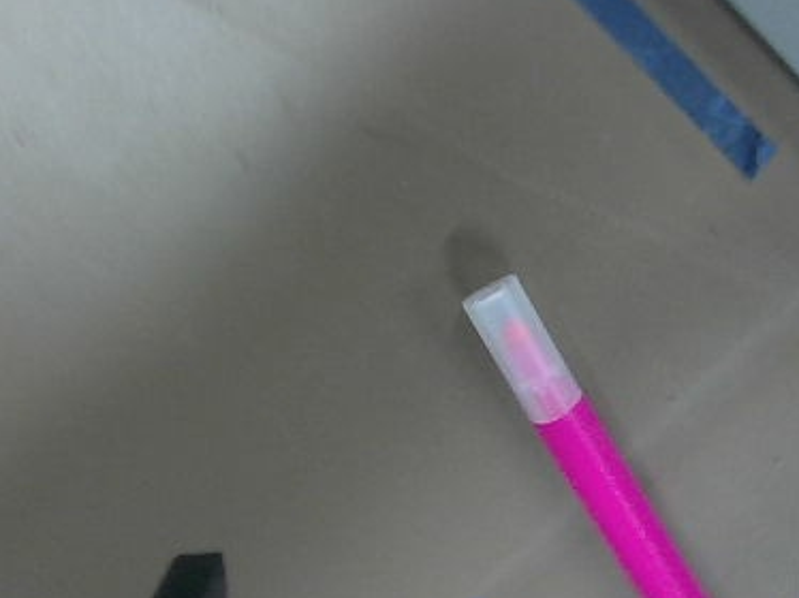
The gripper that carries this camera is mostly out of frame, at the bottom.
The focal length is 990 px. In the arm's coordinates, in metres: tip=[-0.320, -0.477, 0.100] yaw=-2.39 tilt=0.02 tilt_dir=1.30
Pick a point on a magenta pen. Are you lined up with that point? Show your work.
Magenta pen: pixel (500, 310)
Spot straight below the gripper: (491, 388)
Error right in the picture ≈ 0.003 m
Error up in the picture ≈ 0.022 m
Picture right, in the arm's axes = (cos(yaw), sin(yaw)) = (cos(-2.39), sin(-2.39)) = (-0.731, -0.683)
Picture up, in the arm's axes = (-sin(yaw), cos(yaw)) = (0.683, -0.731)
Move = error right · picture right + error up · picture up = 0.003 · (-0.731, -0.683) + 0.022 · (0.683, -0.731) = (0.013, -0.018) m
Target = tip + move = (-0.320, -0.477) + (0.013, -0.018) = (-0.307, -0.495) m
Length of the move = √(0.013² + (-0.018)²) = 0.022 m
Lined up (within 0.02 m)? 0.022 ≥ 0.02, so no
